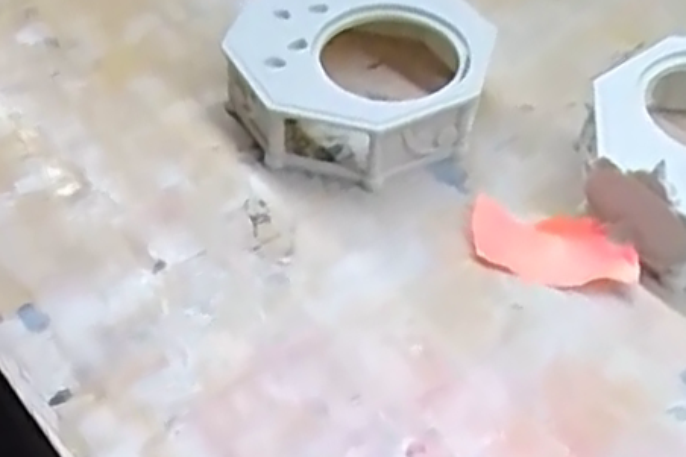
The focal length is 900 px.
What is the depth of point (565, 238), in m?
0.360
